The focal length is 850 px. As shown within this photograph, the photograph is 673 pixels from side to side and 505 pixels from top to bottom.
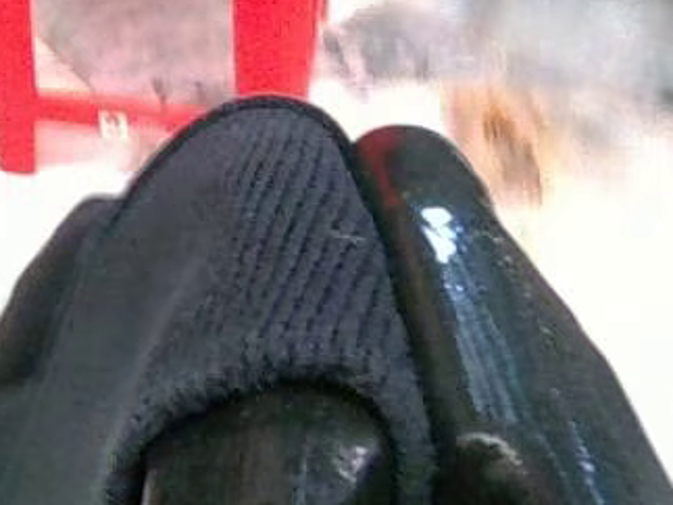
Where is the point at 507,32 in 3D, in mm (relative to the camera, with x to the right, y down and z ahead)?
(202, -264, 1035)

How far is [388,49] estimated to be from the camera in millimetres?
997

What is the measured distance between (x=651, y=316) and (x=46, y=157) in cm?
63.8

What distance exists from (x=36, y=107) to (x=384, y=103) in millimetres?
390

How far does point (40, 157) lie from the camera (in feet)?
2.86

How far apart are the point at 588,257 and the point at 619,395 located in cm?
87.9

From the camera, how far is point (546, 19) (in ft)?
3.46

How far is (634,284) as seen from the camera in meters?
0.91

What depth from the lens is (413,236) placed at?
68mm

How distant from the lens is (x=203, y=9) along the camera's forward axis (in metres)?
0.99

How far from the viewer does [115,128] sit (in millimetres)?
781

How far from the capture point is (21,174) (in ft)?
2.80

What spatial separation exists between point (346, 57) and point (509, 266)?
94.5cm

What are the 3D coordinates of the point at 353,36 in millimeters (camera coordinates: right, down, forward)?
(19, -256, 1003)

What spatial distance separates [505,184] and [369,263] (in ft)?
2.93

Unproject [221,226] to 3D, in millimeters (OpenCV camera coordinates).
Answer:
(-9, -2, 66)

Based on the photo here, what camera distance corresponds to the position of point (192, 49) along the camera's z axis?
0.96m

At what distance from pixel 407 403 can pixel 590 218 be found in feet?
3.00
